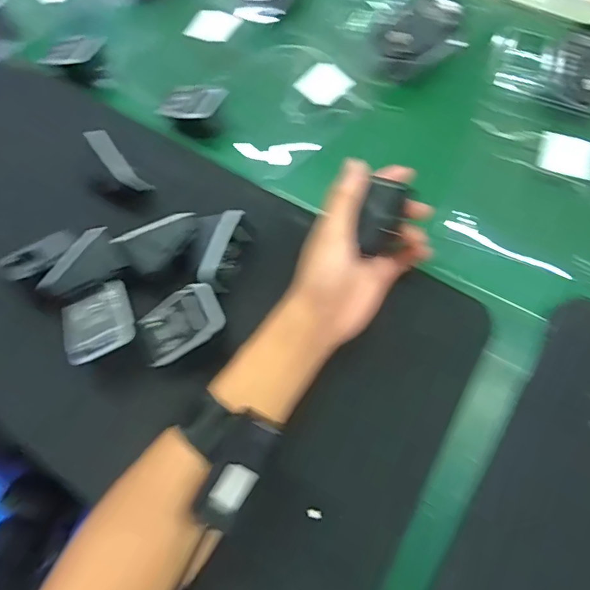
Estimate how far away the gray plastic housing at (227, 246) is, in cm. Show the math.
Edges: (228, 210), (220, 293)
Physical span: about 7.5 cm
Apparent span = sqrt((228 - 220)^2 + (293 - 210)^2) = 83 px
Focal length: about 460 px
Distance = focal length * physical span / apparent span = 460 * 7.5 / 83 = 41.6 cm
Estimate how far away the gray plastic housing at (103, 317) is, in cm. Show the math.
Edges: (63, 339), (132, 307)
Physical span: about 6.3 cm
Apparent span = sqrt((132 - 63)^2 + (339 - 307)^2) = 76 px
Distance = focal length * physical span / apparent span = 460 * 6.3 / 76 = 38.1 cm
